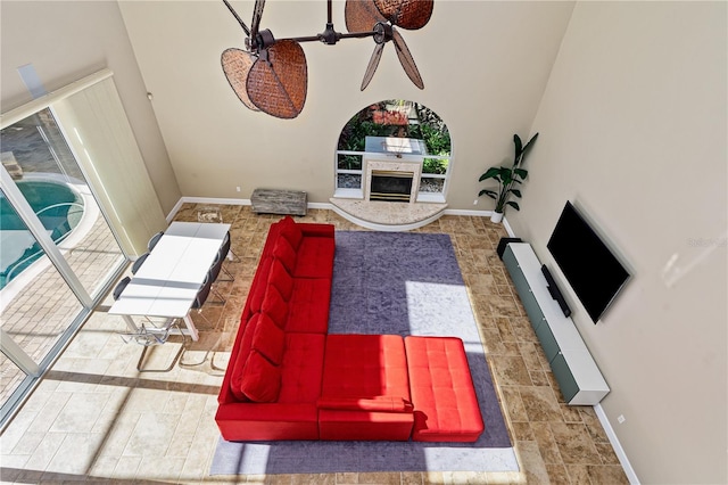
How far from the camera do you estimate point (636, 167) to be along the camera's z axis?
13.4 feet

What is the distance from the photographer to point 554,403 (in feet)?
15.1

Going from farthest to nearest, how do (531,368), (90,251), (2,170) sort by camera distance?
(90,251), (531,368), (2,170)

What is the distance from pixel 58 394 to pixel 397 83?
6405 millimetres

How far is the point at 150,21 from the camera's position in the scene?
558 cm

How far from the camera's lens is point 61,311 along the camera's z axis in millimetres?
5199

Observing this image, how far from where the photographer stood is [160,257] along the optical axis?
16.6ft

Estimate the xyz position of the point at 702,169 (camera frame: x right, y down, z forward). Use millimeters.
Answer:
(3050, -661, 3326)

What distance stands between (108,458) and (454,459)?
146 inches

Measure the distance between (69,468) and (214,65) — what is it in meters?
5.68

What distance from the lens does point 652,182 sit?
3.87 meters

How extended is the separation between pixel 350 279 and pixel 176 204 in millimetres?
4027

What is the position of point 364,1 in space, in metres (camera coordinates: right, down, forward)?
(0.00, -1.41, 2.16)

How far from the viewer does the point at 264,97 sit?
1642mm

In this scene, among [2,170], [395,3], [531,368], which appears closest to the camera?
[395,3]

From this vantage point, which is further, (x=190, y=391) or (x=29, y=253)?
(x=29, y=253)

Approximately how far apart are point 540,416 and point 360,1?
186 inches

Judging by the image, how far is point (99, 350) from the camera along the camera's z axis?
16.0 feet

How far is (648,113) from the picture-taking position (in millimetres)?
3941

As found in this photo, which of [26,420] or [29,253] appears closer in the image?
[26,420]

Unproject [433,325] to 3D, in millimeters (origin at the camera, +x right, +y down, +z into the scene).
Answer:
(1037, 1222, 5469)

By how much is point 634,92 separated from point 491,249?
3.36 metres

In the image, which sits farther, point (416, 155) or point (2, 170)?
point (416, 155)
